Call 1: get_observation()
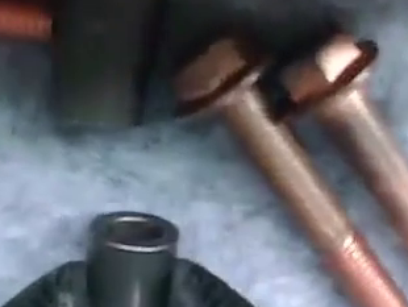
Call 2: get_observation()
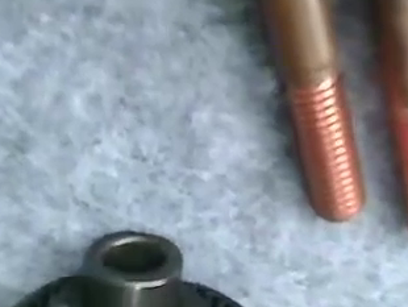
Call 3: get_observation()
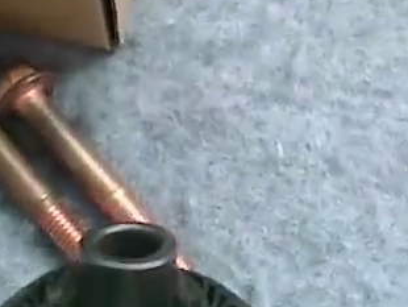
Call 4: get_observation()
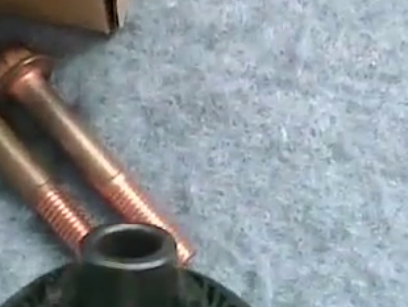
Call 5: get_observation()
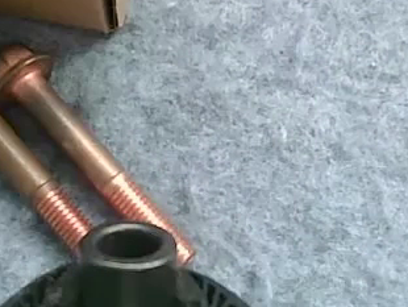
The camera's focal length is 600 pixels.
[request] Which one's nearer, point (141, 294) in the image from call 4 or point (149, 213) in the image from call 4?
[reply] point (141, 294) in the image from call 4
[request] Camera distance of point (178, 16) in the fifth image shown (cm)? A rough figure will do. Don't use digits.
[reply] eighteen centimetres
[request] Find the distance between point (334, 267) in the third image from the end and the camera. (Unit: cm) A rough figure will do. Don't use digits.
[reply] seventeen centimetres
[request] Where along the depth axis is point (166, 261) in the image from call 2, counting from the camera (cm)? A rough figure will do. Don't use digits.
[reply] ten centimetres
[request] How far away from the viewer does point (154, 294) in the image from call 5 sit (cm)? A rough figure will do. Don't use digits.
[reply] eleven centimetres
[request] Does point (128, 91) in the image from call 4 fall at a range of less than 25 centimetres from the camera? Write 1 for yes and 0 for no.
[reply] 1
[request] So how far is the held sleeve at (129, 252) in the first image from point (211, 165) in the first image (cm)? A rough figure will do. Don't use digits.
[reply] three centimetres
